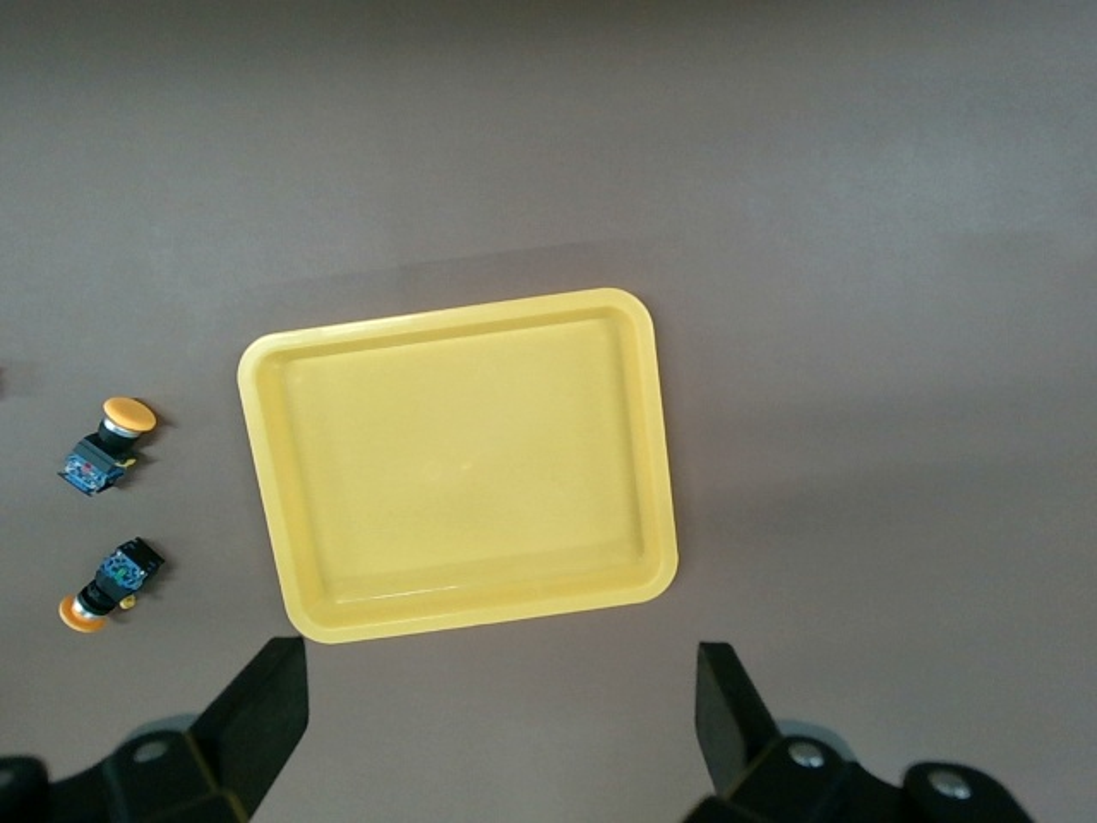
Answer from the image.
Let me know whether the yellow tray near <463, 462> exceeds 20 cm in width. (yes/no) Yes
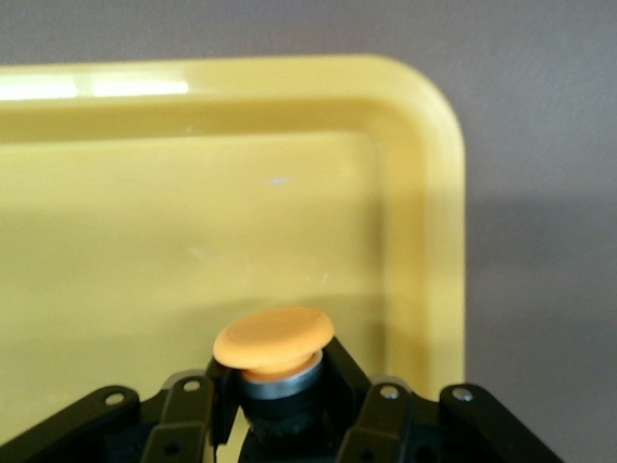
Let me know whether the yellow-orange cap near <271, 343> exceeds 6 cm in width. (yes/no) No
